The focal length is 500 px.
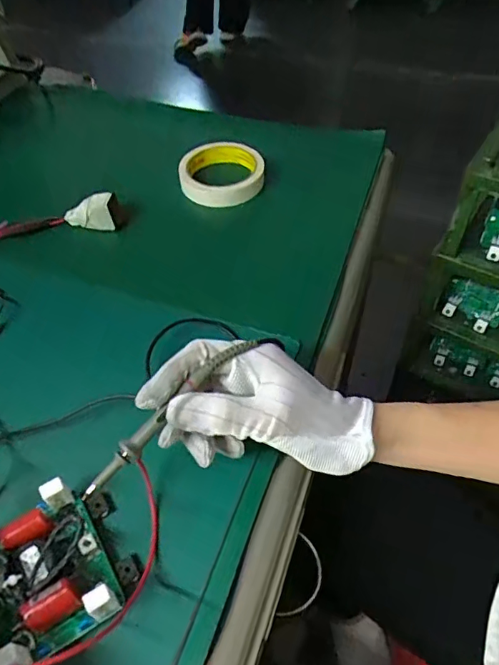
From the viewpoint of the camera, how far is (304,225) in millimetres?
840

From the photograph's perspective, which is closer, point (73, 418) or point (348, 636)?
point (73, 418)

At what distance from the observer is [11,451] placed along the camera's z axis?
36.4cm

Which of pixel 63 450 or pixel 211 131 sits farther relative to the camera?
pixel 211 131

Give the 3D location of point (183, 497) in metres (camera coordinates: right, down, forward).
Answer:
(-0.045, 0.111, 0.334)

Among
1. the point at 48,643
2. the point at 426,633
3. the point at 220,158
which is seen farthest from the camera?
the point at 220,158

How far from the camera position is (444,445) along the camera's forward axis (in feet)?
1.118

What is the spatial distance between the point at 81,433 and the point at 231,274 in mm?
627

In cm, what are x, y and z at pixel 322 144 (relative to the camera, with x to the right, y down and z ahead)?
(9.9, -25.7, 67.6)

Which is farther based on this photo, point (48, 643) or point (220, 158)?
point (220, 158)

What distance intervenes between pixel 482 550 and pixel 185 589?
41.9 cm

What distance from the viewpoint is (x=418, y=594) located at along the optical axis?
52.1 centimetres

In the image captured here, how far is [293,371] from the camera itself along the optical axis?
0.310 m

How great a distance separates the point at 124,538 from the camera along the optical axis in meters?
0.325

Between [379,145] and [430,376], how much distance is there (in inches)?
14.40

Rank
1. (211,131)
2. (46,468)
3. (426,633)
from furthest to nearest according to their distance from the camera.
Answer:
(211,131) > (426,633) > (46,468)

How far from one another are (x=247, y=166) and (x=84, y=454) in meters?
0.387

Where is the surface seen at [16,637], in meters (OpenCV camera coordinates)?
(-0.135, 0.176, 0.286)

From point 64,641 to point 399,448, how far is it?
23.5 cm

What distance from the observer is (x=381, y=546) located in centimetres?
54.5

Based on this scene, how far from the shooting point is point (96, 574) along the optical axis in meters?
0.304

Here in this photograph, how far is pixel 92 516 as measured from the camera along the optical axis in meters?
0.328

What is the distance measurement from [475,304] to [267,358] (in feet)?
1.616
